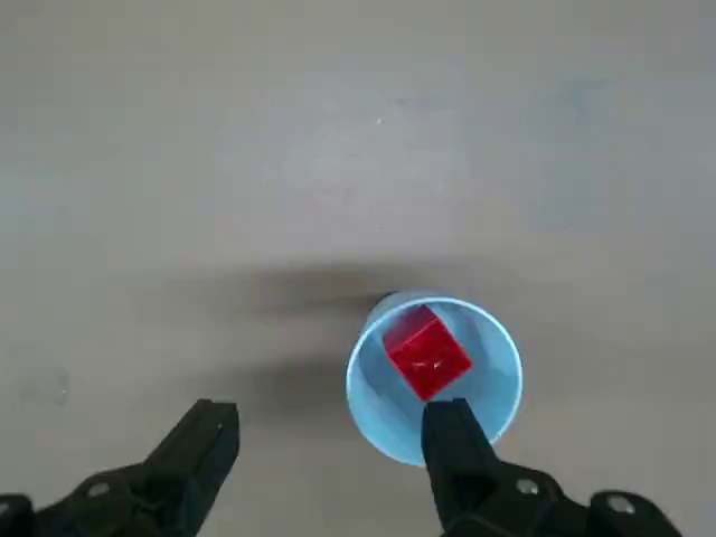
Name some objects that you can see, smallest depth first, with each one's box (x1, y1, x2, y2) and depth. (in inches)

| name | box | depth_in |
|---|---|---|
| red cube | [384, 305, 472, 402] | 8.3 |
| light blue cup | [346, 291, 522, 467] | 8.8 |

